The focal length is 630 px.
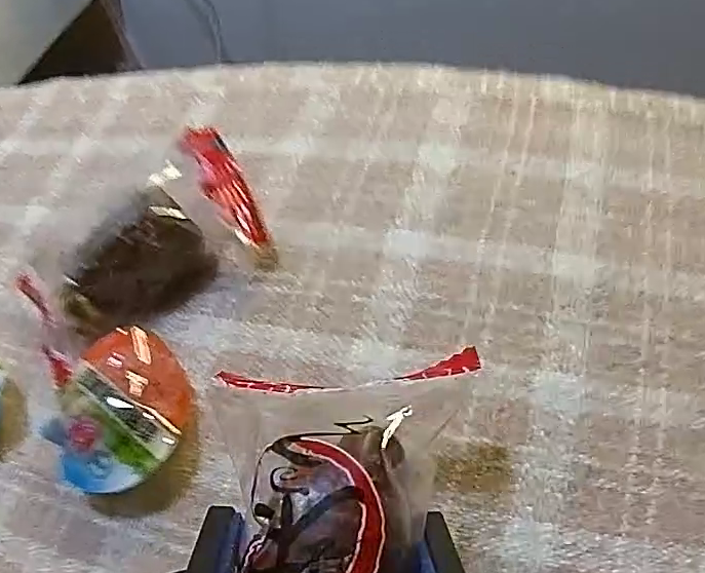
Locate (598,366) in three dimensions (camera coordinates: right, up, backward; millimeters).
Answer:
(63, -19, -152)

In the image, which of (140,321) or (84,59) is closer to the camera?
(140,321)

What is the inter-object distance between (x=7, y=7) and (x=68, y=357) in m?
0.562

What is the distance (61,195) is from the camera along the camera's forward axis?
0.761 feet

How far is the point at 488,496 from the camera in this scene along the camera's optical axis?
138 mm

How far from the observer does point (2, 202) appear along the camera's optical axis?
0.239m

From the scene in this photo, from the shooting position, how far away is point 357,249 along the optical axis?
0.187 metres

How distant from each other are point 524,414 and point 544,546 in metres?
0.033

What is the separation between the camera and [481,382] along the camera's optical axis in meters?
0.155

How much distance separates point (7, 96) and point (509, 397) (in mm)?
295

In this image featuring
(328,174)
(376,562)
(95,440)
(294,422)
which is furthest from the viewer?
(328,174)

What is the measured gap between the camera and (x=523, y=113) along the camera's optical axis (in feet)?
0.687

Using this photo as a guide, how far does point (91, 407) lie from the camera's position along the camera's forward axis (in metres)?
0.149

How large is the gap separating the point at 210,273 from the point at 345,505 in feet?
0.346

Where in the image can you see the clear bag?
(329, 532)

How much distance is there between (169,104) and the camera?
0.826ft

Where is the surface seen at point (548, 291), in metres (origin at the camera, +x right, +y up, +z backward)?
(0.053, 0.000, -0.167)
